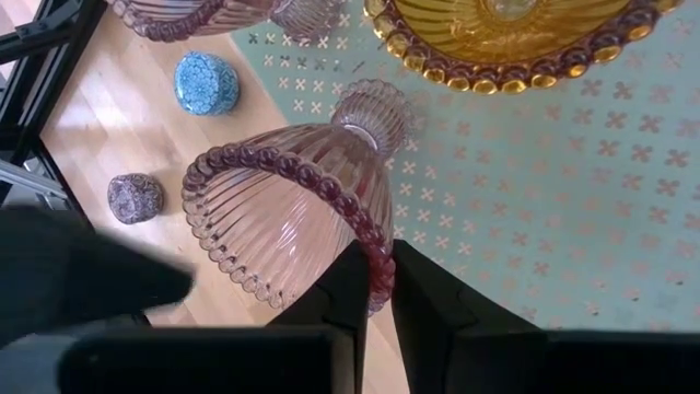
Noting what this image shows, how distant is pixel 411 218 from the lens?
0.589ft

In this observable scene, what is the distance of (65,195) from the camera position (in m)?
0.544

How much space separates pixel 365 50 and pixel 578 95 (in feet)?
0.317

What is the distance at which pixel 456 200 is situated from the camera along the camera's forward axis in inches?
6.64

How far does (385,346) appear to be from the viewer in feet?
1.162

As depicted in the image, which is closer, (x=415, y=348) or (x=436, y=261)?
(x=415, y=348)

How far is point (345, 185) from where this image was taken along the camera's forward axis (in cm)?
9.1

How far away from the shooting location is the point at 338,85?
7.27 inches

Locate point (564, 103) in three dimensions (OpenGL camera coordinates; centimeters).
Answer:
(9.0, 3.8, -14.6)

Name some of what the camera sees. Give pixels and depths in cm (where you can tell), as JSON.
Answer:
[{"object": "pinkish ribbed glass holder", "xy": [294, 219]}, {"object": "amber holder", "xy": [514, 27], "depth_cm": 7.7}]

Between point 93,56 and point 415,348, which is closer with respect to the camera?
point 415,348

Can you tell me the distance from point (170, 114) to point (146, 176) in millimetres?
86

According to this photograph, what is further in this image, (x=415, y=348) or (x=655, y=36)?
(x=655, y=36)

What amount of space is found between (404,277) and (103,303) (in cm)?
8.8

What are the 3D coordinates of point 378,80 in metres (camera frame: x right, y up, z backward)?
(0.015, 0.057, -0.175)

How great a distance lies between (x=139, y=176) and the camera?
17.14 inches

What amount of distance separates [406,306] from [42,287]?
0.099 metres

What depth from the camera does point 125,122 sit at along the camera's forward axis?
0.462 m
